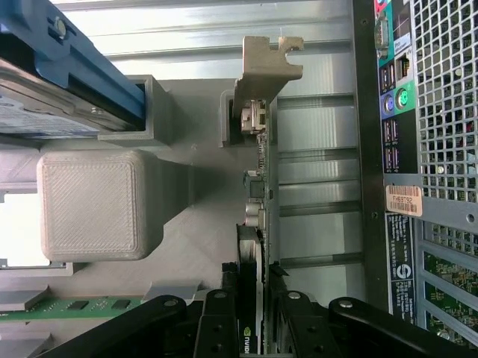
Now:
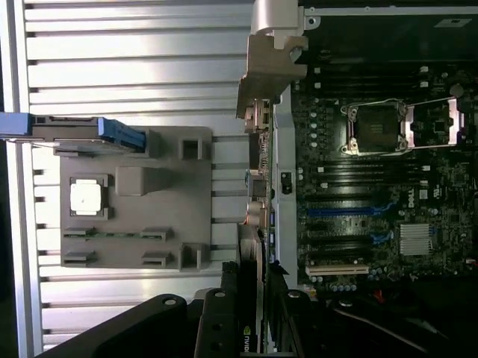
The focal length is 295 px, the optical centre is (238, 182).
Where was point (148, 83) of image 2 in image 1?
out of view
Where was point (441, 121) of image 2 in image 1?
out of view
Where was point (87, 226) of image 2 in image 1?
[32, 287]
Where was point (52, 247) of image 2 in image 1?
out of view
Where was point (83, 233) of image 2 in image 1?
[20, 309]
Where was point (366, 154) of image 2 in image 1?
out of view
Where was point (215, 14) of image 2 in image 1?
out of view
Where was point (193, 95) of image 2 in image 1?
[237, 17]
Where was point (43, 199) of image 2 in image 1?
out of view
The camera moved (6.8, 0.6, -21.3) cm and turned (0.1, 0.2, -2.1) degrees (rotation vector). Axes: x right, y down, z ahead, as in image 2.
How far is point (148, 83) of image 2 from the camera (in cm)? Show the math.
Same point in image 1: out of view, so can't triangulate
Depth by eye ≈ 42.8 cm
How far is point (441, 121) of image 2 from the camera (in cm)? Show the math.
Same point in image 1: out of view, so can't triangulate
Depth by eye ≈ 41.4 cm
